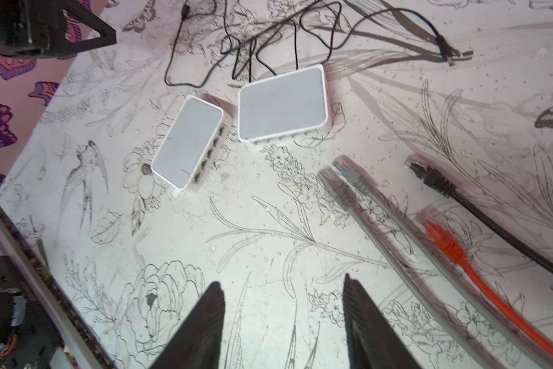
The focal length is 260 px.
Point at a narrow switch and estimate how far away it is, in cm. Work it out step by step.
Location: (188, 141)
Opposite edges: (170, 184), (214, 104)
Apparent span = √((214 − 170)² + (184 − 104)²) = 91 px
Physical span ≈ 10.4 cm
Depth = focal length × physical span ÷ apparent span = 260 × 10.4 ÷ 91 = 29.7 cm
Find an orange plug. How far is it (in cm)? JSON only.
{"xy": [440, 239], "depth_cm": 20.2}
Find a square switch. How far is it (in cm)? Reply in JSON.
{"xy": [281, 104], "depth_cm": 28.1}
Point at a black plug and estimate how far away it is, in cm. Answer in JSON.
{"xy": [422, 168], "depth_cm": 22.6}
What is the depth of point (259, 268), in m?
0.260
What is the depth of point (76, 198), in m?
0.391
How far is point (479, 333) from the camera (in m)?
0.188
